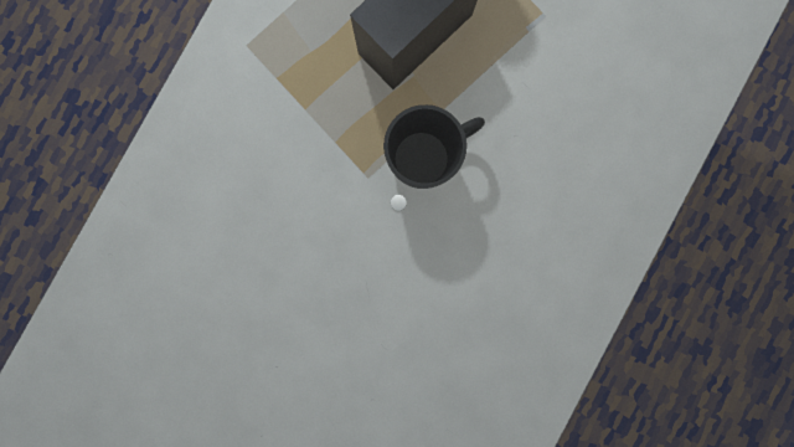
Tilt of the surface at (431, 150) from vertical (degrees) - 90 deg
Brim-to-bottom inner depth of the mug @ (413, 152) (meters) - 0.070 metres
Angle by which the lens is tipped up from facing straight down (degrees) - 2 deg
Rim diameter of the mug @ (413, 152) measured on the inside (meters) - 0.074 metres
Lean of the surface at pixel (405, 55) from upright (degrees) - 1 deg
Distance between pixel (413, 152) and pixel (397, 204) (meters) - 0.062 metres
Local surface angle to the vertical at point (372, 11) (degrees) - 90 deg
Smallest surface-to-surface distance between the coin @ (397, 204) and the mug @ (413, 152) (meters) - 0.014 metres
